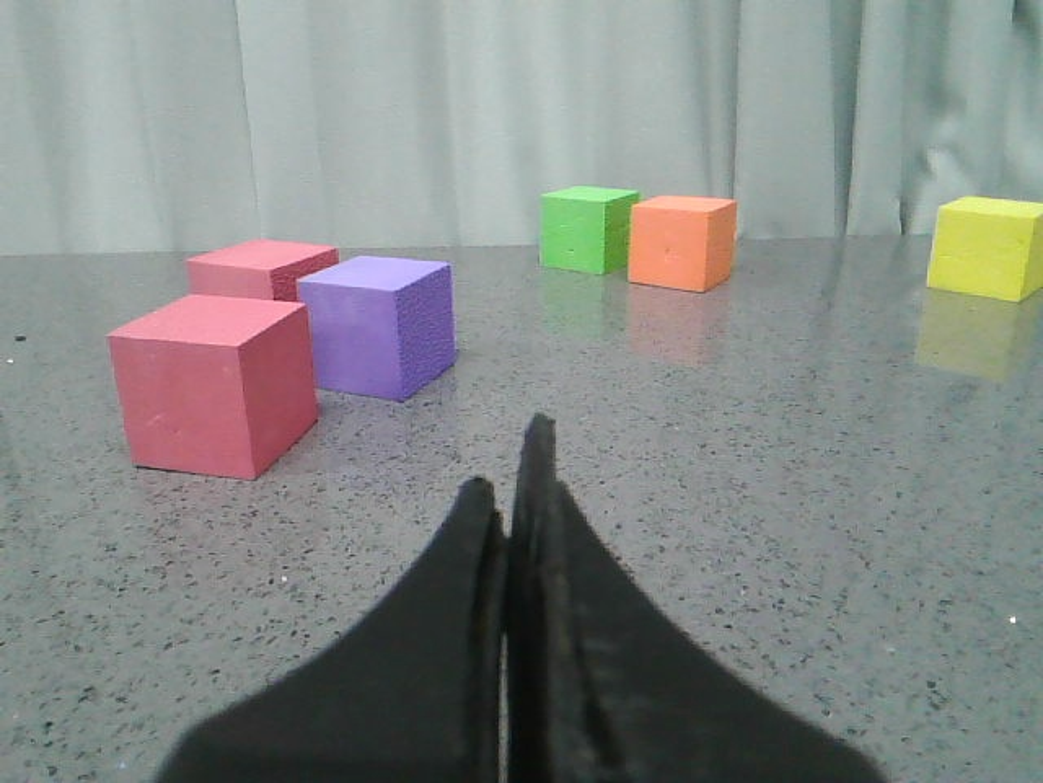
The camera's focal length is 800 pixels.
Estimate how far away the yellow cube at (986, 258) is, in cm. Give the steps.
Physical size: about 7.1 cm
Endpoints: (983, 296), (993, 199)
Size in the image = sqrt((993 - 983)^2 + (296 - 199)^2) = 98 px
Distance from the camera = focal length * physical size / size in the image = 800 * 7.1 / 98 = 58.0 cm
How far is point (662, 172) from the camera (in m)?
0.742
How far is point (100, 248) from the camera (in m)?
0.754
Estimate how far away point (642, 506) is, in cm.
31.4
